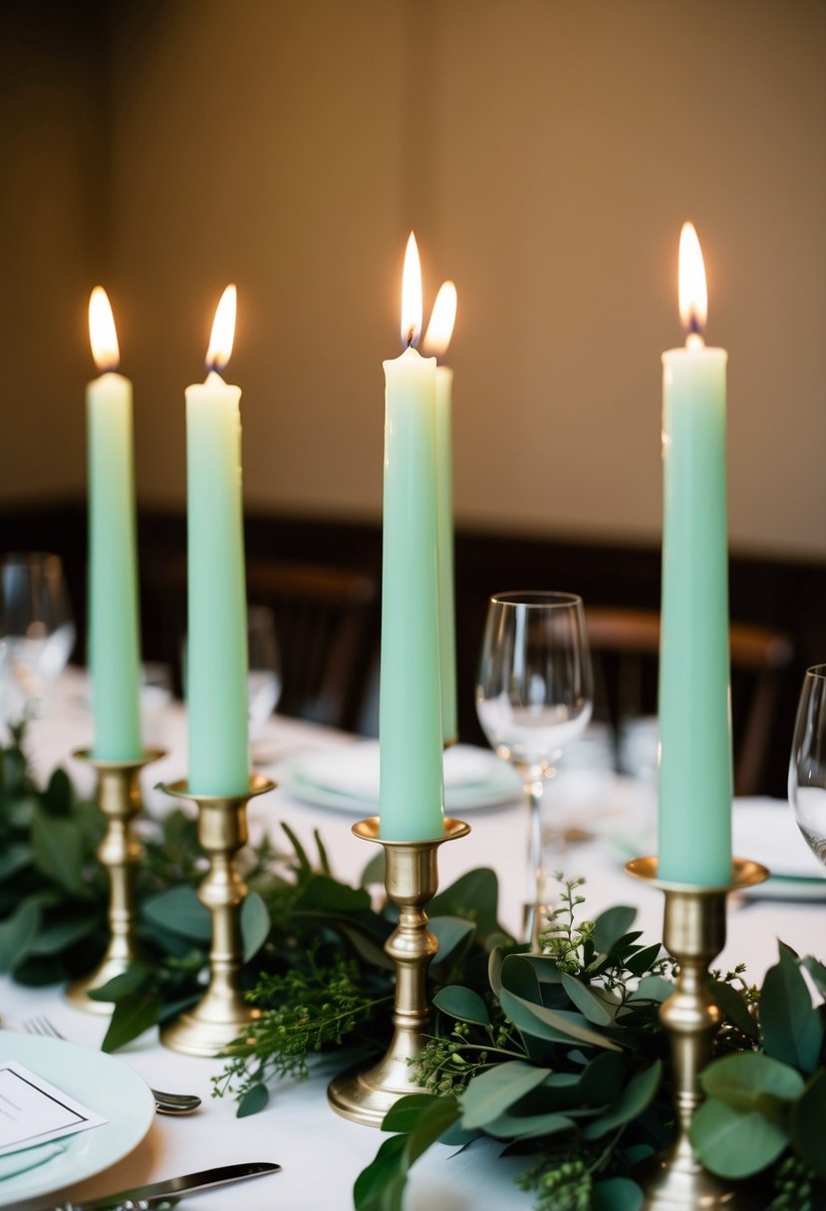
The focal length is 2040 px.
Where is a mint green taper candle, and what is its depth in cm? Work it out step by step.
Pixel: (696, 602)
Endpoints: (687, 224), (696, 883)
Size in the image = √((696 - 687)² + (883 - 224)²) = 659 px
True size ≈ 25.3 cm
Depth = focal length × true size / size in the image = 2040 × 25.3 / 659 = 78.3 cm
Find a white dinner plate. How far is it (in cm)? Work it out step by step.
Pixel: (363, 779)
Endpoints: (275, 777), (520, 781)
Size in the image = √((520 - 275)² + (781 - 777)²) = 245 px
True size ≈ 17.6 cm
Depth = focal length × true size / size in the image = 2040 × 17.6 / 245 = 146.5 cm
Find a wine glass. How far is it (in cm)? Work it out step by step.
Pixel: (534, 701)
Endpoints: (532, 948), (534, 593)
Size in the image = √((534 - 532)² + (948 - 593)²) = 355 px
True size ≈ 19.5 cm
Depth = focal length × true size / size in the image = 2040 × 19.5 / 355 = 112.1 cm
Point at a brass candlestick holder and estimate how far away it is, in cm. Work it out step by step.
Pixel: (410, 976)
Endpoints: (373, 1126), (445, 819)
Size in the image = √((445 - 373)² + (1126 - 819)²) = 315 px
True size ≈ 13.9 cm
Depth = focal length × true size / size in the image = 2040 × 13.9 / 315 = 90.0 cm
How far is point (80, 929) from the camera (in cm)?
109.8
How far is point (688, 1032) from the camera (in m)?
0.785
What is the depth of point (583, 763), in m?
1.440
